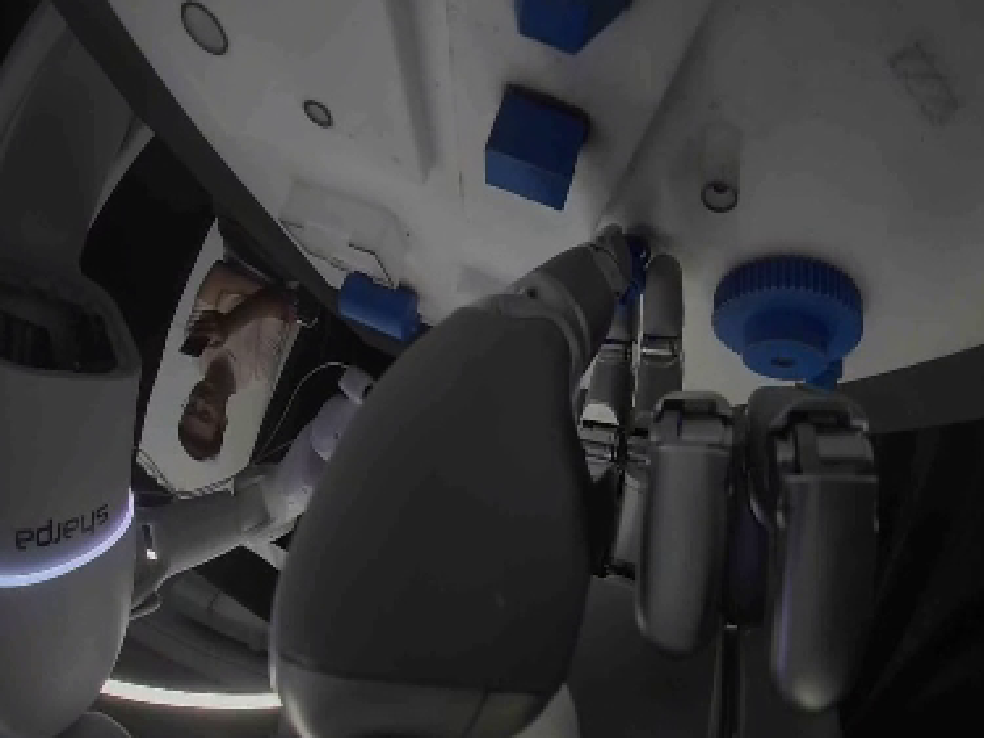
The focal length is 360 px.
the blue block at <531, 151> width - 21 mm
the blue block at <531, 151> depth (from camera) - 80 mm
